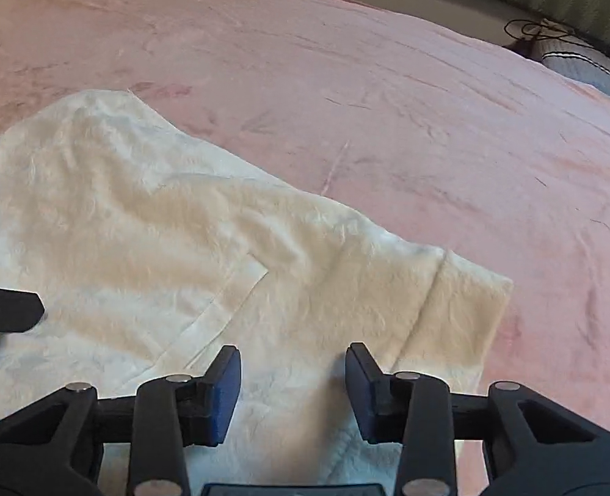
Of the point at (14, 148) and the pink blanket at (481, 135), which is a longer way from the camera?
pink blanket at (481, 135)
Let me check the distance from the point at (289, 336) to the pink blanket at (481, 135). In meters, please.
0.291
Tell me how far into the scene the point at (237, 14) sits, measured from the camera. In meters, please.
0.489
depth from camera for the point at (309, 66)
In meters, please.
0.400
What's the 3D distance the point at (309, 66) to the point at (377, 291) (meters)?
0.317
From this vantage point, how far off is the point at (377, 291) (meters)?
0.142
